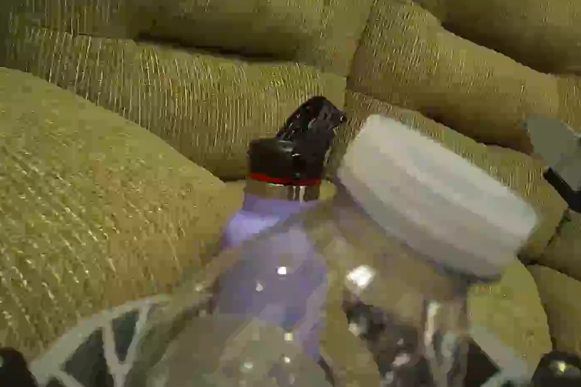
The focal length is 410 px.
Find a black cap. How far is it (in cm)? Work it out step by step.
Location: (291, 159)
Endpoints: (261, 179), (344, 116)
Size in pixels = sqrt((344 - 261)**2 + (179 - 116)**2) = 104 px
Physical size ~ 6.1 cm
Distance = focal length * physical size / size in pixels = 410 * 6.1 / 104 = 24.0 cm
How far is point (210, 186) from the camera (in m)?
0.327
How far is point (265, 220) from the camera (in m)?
0.241
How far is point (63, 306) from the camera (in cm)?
18.9
